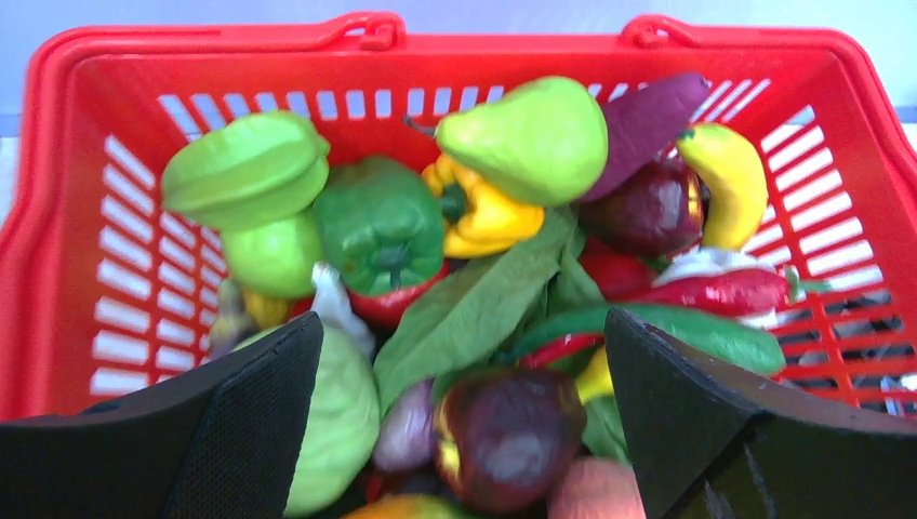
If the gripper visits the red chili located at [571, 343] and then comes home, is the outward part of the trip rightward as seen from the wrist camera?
yes

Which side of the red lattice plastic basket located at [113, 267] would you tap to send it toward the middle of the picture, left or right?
left

